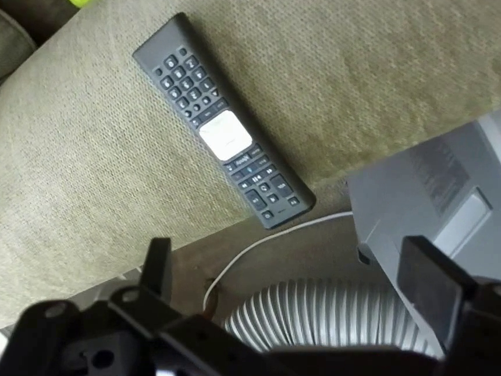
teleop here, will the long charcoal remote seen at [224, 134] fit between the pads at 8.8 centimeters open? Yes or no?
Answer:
Yes.
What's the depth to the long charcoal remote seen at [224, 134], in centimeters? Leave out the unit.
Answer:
33.5
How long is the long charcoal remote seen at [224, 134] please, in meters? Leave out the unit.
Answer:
0.182
